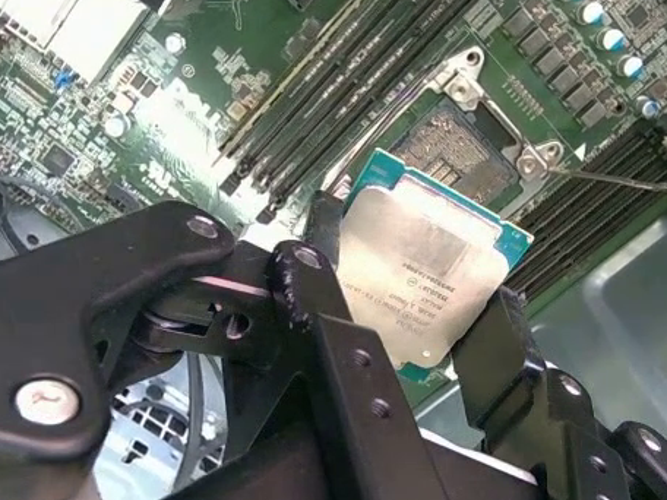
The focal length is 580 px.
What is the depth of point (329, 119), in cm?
25.6
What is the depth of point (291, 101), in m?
0.25
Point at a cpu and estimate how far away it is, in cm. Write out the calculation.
Location: (430, 278)
Endpoints: (339, 228), (480, 311)
Size in the image = √((480 - 339)² + (311 - 228)²) = 164 px
Actual size ≈ 4.1 cm
Depth = focal length × actual size / size in the image = 580 × 4.1 / 164 = 14.5 cm
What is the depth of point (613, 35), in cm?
23.4
